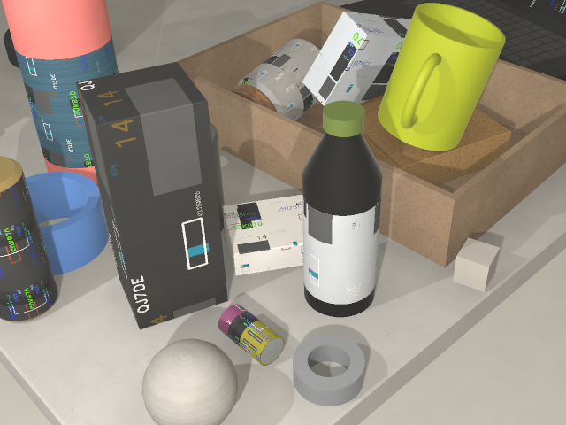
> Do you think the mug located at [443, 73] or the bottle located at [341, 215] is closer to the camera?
bottle
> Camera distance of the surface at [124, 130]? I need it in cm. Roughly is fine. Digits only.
49
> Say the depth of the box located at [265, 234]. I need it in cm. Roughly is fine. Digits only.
65
